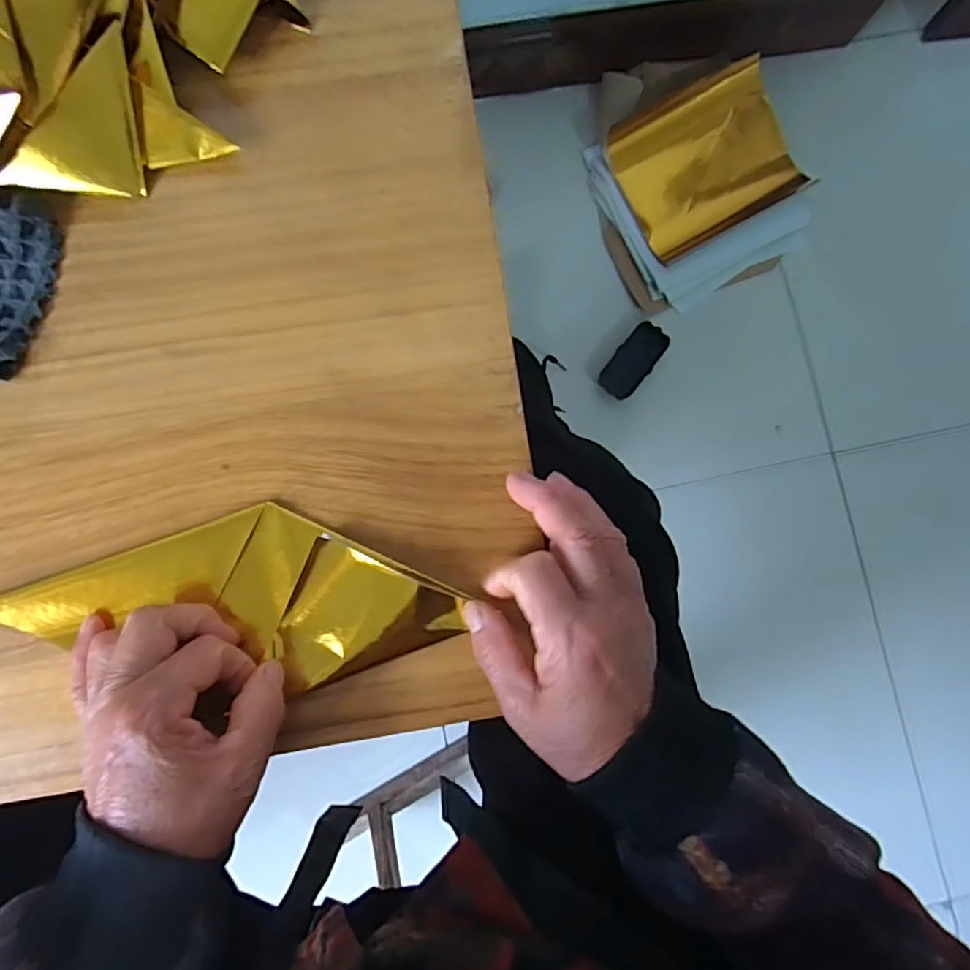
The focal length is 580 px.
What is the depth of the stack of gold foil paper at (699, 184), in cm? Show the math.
Opposite edges: (643, 65), (737, 281)
Real span ≈ 33.1 cm
Apparent span = √((737 - 643)² + (281 - 65)²) = 236 px
Distance from the camera = focal length · real span / apparent span = 580 · 33.1 / 236 = 81.3 cm
